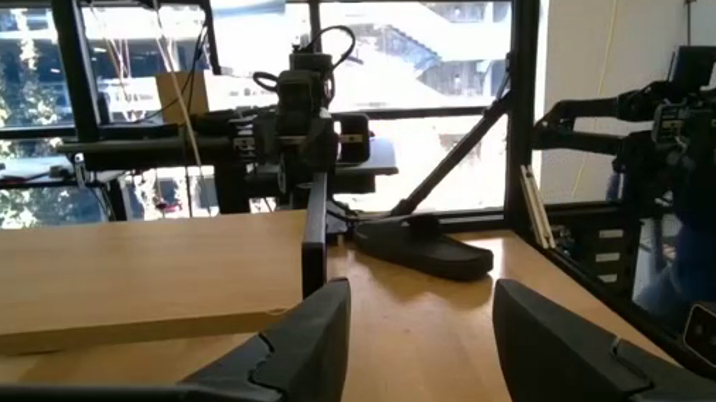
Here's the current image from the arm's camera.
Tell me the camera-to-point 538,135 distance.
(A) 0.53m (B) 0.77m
B

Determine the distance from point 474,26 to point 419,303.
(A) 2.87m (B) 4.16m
A

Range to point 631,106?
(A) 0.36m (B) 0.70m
B

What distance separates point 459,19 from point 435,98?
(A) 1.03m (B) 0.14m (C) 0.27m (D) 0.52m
D

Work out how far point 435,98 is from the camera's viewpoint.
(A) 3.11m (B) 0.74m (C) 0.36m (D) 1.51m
A

